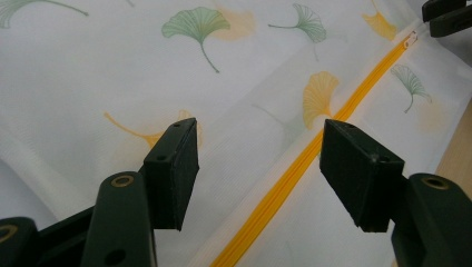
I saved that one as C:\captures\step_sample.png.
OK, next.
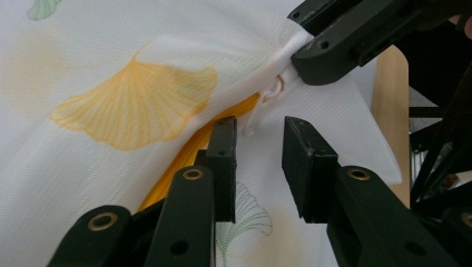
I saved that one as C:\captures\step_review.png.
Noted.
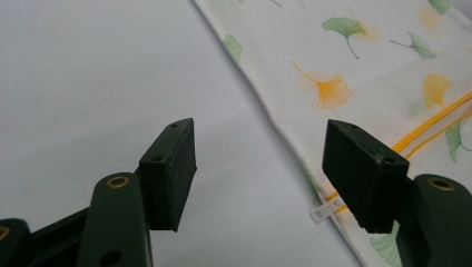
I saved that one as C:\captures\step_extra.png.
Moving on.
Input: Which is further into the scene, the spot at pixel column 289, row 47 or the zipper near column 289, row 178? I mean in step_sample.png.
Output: The spot at pixel column 289, row 47
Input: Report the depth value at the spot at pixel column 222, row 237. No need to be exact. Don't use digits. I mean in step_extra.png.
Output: Fifteen centimetres
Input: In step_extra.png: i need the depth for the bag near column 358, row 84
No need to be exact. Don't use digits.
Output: Twenty-four centimetres
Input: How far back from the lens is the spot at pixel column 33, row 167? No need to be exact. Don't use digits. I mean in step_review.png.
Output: Ten centimetres
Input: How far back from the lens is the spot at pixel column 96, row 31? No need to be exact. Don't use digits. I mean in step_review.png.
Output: Fourteen centimetres
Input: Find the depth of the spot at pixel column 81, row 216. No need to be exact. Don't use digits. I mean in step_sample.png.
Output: Seven centimetres
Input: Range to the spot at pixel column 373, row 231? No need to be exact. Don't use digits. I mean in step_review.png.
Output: Five centimetres
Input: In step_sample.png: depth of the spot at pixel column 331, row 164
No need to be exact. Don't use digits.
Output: Ten centimetres
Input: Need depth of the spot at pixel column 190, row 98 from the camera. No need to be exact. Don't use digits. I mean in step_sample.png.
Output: Seventeen centimetres
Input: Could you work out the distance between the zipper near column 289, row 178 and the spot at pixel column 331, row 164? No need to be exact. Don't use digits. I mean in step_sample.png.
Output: Eight centimetres
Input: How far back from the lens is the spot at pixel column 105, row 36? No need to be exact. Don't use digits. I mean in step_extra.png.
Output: Nineteen centimetres
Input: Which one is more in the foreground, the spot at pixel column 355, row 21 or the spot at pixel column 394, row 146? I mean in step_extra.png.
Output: The spot at pixel column 394, row 146
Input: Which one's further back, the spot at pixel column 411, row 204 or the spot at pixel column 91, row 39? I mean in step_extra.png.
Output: The spot at pixel column 91, row 39
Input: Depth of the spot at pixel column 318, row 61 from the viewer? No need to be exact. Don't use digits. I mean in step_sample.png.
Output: Twenty-two centimetres
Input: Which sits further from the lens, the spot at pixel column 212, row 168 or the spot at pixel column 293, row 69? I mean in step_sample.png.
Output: The spot at pixel column 293, row 69
